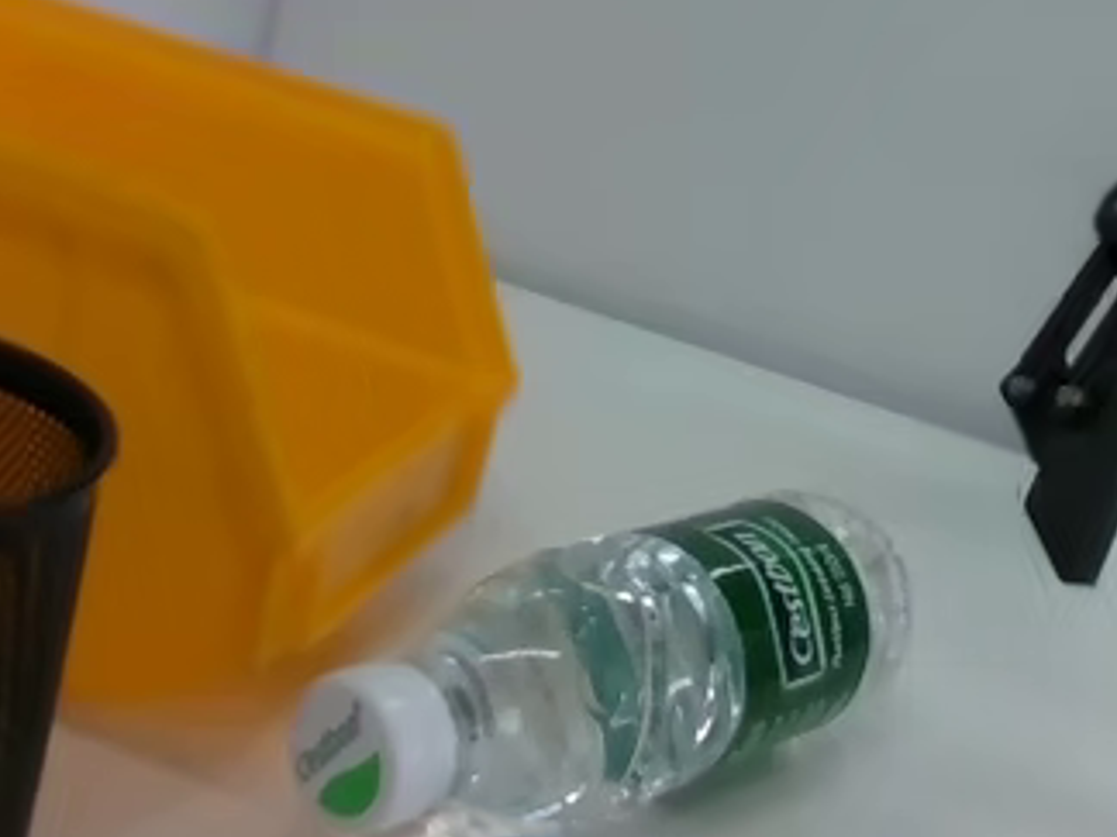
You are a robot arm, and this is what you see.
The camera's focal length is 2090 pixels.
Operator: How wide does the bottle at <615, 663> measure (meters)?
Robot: 0.058 m
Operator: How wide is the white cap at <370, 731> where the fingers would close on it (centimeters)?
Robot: 3.4 cm
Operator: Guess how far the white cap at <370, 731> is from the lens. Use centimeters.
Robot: 40.5 cm
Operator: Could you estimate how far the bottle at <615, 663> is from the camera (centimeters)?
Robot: 45.1 cm
